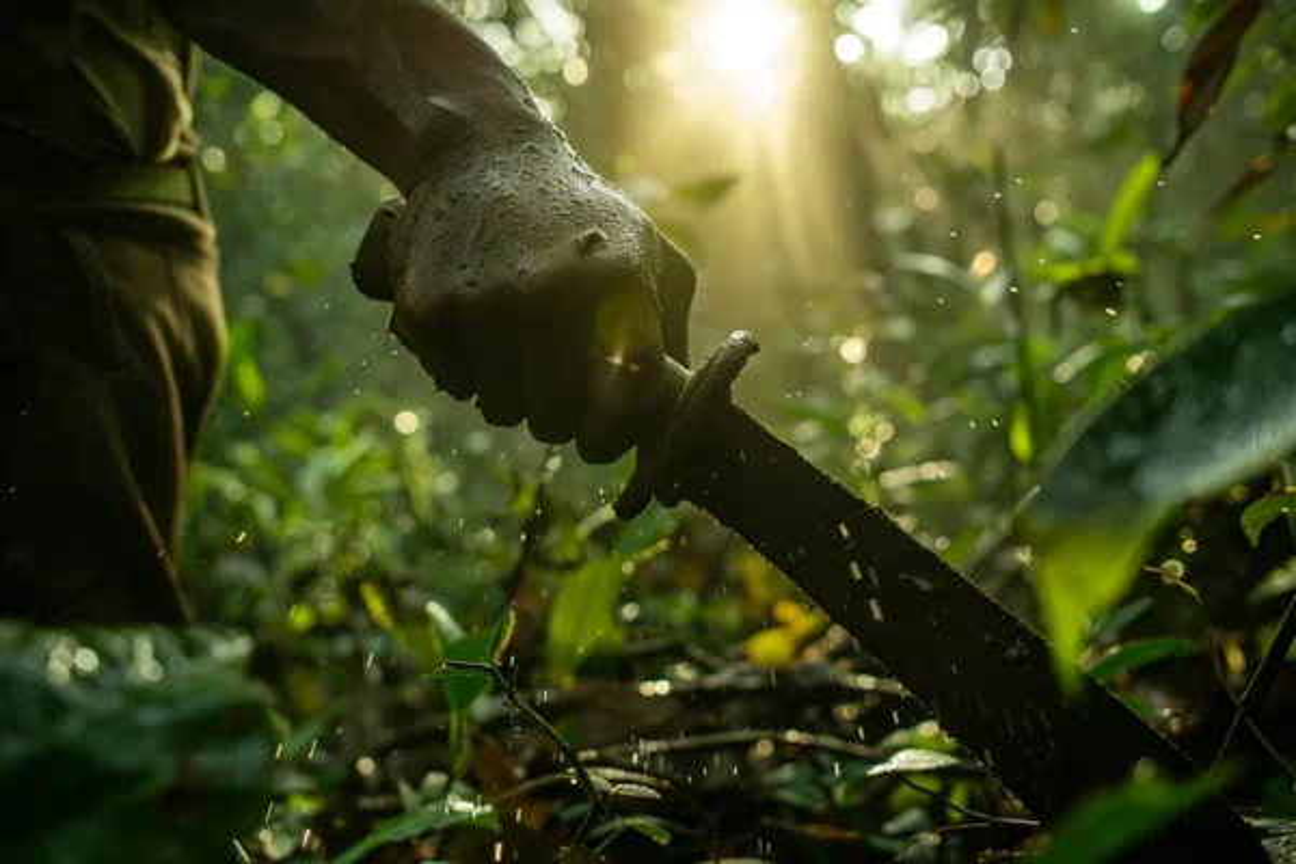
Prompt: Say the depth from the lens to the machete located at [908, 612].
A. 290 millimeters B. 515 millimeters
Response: B

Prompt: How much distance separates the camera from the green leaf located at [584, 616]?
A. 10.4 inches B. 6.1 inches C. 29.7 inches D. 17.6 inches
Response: C

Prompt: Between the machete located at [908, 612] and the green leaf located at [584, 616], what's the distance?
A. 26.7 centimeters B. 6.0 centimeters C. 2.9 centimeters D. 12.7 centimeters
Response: A

